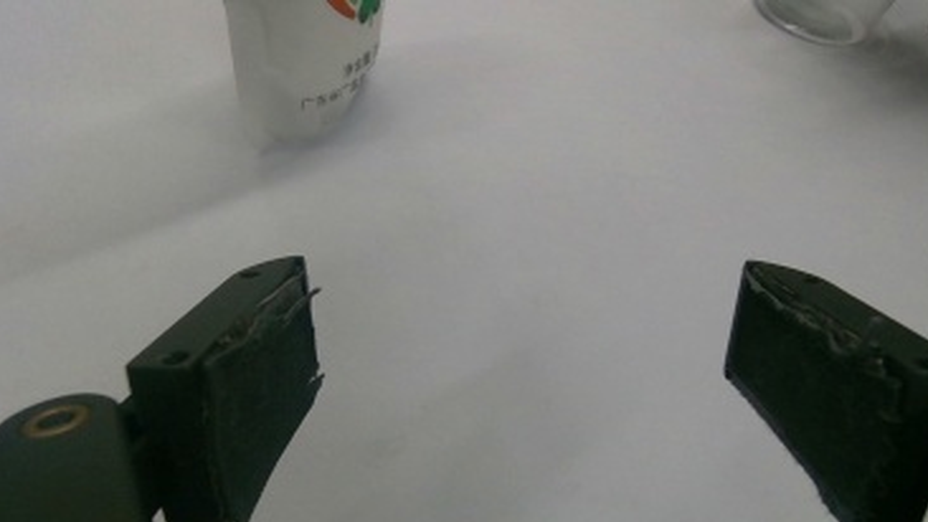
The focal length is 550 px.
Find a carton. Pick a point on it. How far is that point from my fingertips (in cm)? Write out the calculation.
Where the fingertips would meet: pixel (510, 280), depth ≈ 10.8 cm
Carton: pixel (308, 67), depth ≈ 20.0 cm
Ahead = object depth − fingertip depth = 20.0 − 10.8 = 9.2 cm
Right of the fingertips ≈ -7.0 cm
Down from the fingertips ≈ -8.2 cm
Distance = √(ahead² + right² + down²) = √(9.2² + (-7.0)² + (-8.2)²) = 14.2 cm
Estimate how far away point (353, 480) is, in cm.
15.2
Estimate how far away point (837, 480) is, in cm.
8.0
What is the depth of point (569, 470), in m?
0.165
